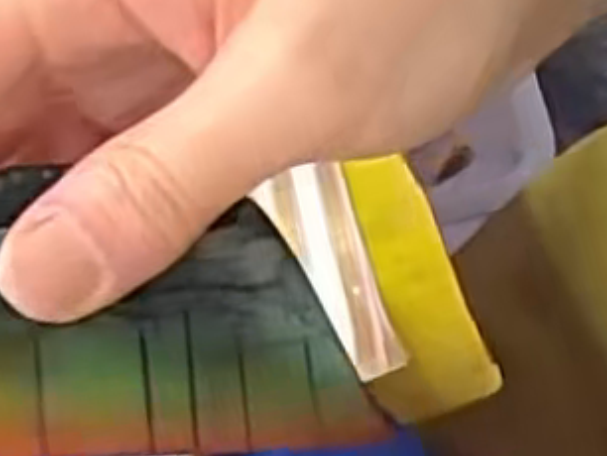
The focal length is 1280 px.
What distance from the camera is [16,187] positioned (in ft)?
0.76

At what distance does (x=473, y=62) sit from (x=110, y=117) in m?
0.08

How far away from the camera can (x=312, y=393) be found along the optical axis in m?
0.23

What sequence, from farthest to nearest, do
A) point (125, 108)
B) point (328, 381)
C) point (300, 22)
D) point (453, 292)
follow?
point (453, 292)
point (125, 108)
point (328, 381)
point (300, 22)

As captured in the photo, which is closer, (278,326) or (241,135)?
(241,135)

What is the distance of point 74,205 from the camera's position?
21.6 centimetres

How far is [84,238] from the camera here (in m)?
0.21

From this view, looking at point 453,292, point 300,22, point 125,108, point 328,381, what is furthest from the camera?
point 453,292

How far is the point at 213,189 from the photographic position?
0.21 meters

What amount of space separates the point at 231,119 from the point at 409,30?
32 millimetres

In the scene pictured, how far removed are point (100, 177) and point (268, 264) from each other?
0.120ft

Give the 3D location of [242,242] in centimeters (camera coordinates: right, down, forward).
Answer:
(-1.1, 0.3, 23.7)

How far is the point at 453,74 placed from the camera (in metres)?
0.21

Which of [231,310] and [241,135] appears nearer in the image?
[241,135]

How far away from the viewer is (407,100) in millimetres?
213

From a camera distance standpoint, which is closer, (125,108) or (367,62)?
(367,62)

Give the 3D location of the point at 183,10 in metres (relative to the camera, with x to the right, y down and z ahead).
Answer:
(-0.020, -0.036, 0.218)

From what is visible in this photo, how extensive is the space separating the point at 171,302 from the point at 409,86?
0.188ft

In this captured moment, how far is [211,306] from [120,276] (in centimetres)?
2.0

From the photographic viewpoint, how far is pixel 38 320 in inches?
8.48

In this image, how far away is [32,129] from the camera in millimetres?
254

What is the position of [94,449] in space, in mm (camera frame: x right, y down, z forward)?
(-35, 37, 214)
